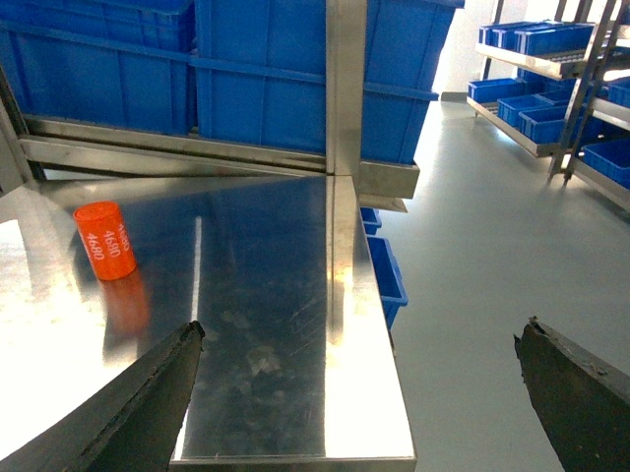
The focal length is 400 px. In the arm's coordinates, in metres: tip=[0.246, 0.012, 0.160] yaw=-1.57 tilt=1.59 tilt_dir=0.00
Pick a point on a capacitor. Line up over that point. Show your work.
Capacitor: at (104, 240)
Spot straight below the gripper: below the image
Offset right in the image ~ -0.259 m
Offset up in the image ~ 0.309 m
Image right, in the arm's axes = (cos(yaw), sin(yaw)) = (cos(-1.57), sin(-1.57)) = (0.001, -1.000)
Image up, in the arm's axes = (-sin(yaw), cos(yaw)) = (1.000, 0.001)
Move = offset right * image right + offset up * image up = -0.259 * (0.001, -1.000) + 0.309 * (1.000, 0.001) = (0.309, 0.259) m
Target = tip + move = (0.246, 0.012) + (0.309, 0.259) = (0.555, 0.271) m
Distance to move = sqrt(0.309**2 + 0.259**2) = 0.403 m
Already lined up (within 0.02 m)? 0.403 >= 0.02, so no
